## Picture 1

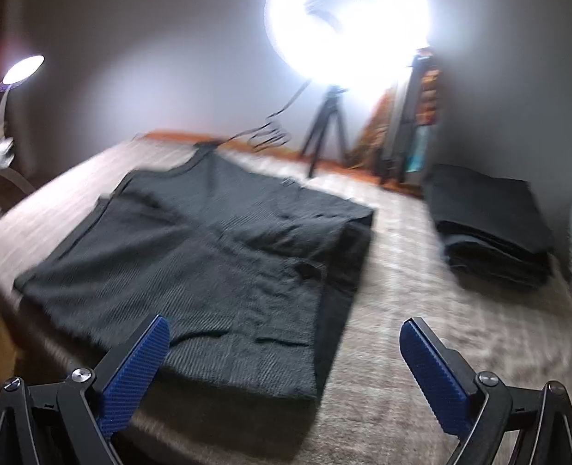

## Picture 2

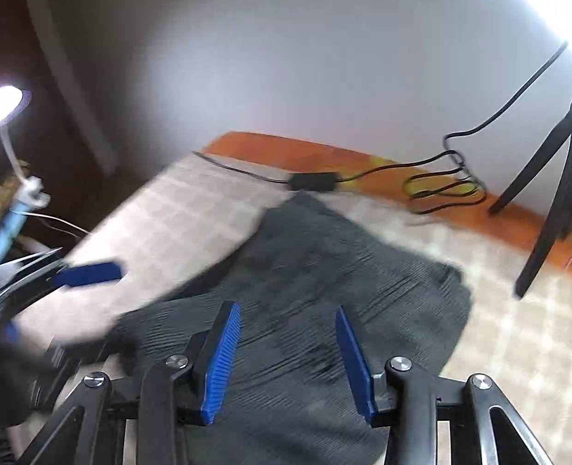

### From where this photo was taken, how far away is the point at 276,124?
440 mm

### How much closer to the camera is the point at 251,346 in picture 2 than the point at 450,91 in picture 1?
256 mm

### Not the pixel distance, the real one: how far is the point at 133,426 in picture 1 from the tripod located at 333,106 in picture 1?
592 mm

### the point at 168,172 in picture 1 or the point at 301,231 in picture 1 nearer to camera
The point at 301,231 in picture 1

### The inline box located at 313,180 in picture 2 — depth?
375 mm

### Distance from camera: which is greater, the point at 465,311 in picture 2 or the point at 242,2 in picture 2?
The point at 242,2 in picture 2

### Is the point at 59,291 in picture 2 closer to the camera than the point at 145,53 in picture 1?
Yes

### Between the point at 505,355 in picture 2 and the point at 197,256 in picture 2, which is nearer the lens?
The point at 505,355 in picture 2

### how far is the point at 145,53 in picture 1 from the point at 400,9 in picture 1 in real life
700 mm

